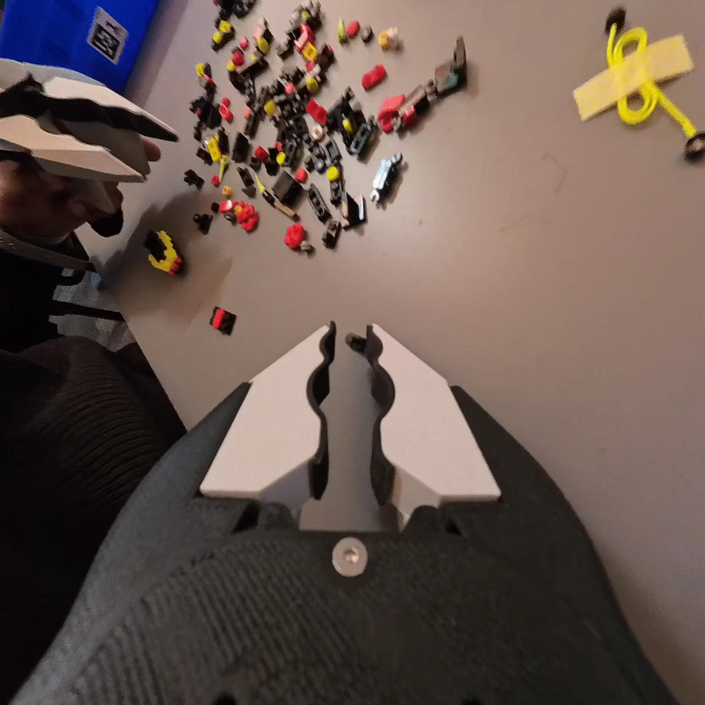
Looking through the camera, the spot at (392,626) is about 4.3 centimeters away.
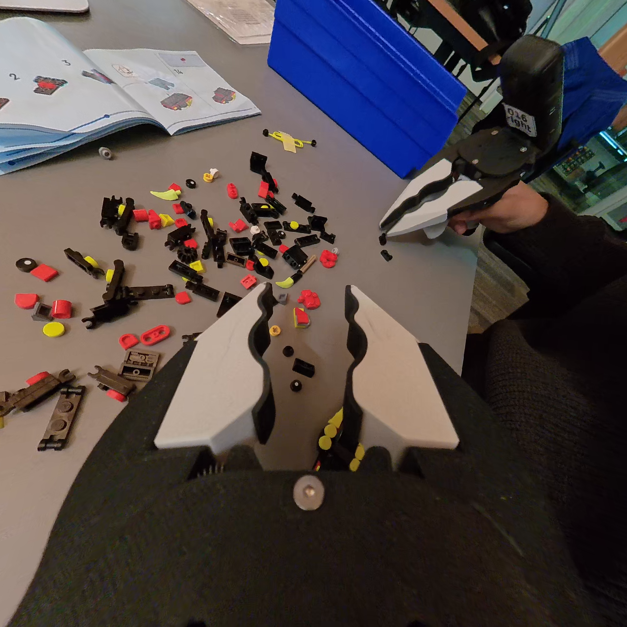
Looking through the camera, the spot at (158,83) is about 25.9 centimeters away.
